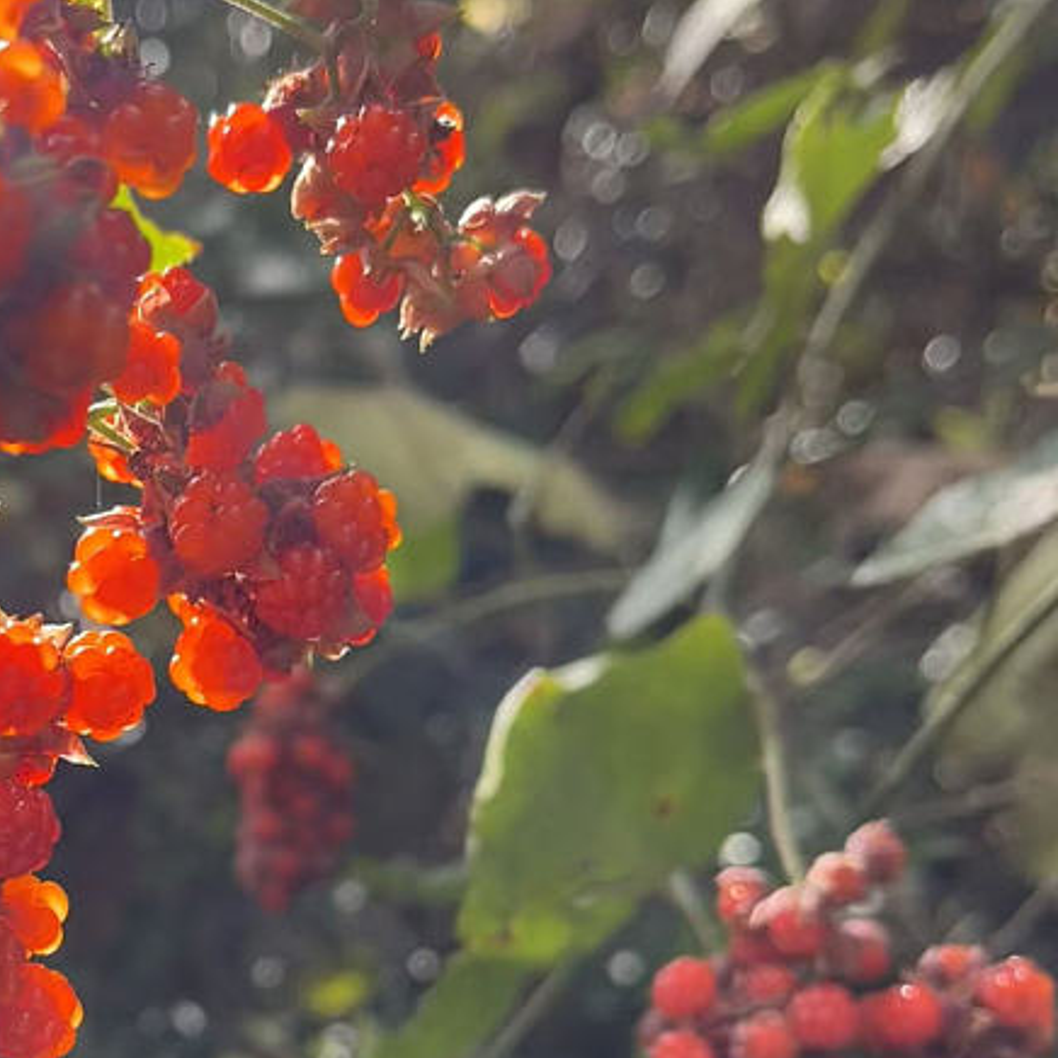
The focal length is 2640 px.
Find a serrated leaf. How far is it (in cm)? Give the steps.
Pixel: (605, 792)
Edge pixels: (474, 950), (734, 632)
Span in the image = sqrt((734 - 474)^2 + (950 - 632)^2) = 411 px
True span ≈ 5.2 cm
Distance from the camera = focal length * true span / span in the image = 2640 * 5.2 / 411 = 33.4 cm
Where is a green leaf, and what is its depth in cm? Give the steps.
Pixel: (452, 474)
Edge pixels: (272, 406), (627, 542)
Span in the image = sqrt((627 - 272)^2 + (542 - 406)^2) = 380 px
True span ≈ 6.4 cm
Distance from the camera = focal length * true span / span in the image = 2640 * 6.4 / 380 = 44.5 cm
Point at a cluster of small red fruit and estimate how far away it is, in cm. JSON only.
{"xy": [377, 149], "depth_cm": 23.1}
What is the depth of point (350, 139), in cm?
23.2
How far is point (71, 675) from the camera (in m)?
0.225
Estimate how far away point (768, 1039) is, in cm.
31.3
